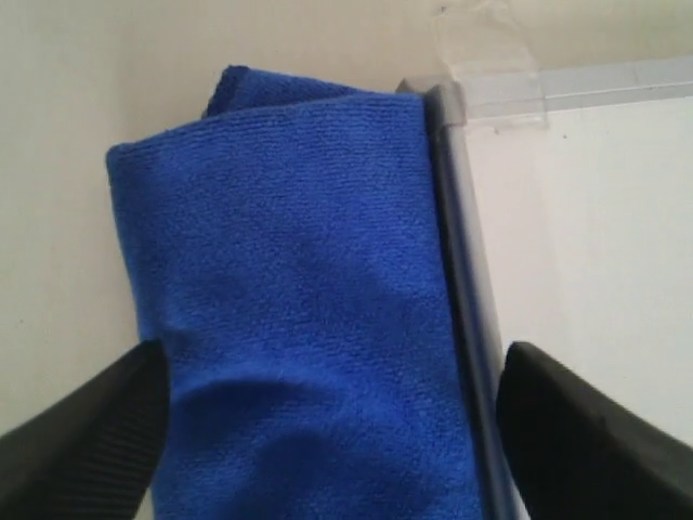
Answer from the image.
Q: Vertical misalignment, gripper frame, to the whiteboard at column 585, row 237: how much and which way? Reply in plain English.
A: Moving 0.6 inches up aligns it.
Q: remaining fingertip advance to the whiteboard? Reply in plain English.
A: About 2.0 inches, forward only.
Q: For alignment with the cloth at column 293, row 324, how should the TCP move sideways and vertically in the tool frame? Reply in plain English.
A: 0.4 inches left and 0.5 inches up to line up with the cloth.
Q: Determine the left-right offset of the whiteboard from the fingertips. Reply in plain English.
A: It's 2.9 inches right.
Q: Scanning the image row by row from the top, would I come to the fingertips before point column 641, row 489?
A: Yes.
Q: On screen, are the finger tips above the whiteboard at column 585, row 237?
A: No.
